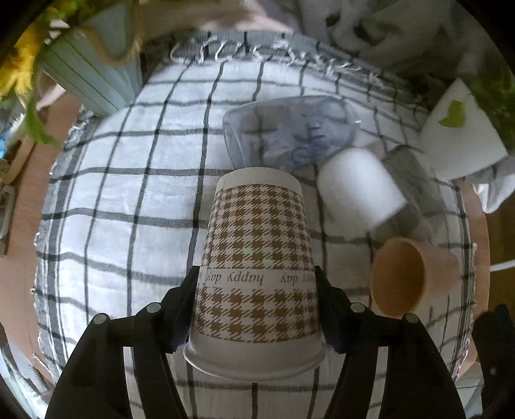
### If the arm must stay on the far side of the pink cup located at column 406, row 277 from the brown houndstooth paper cup located at column 256, row 274, which side of the pink cup located at column 406, row 277 should it be on, right or left?
right

### If you nudge a selection box from the pink cup located at column 406, row 277 to the brown houndstooth paper cup located at column 256, row 274 on this image using arrow keys, do you press left or right?
left

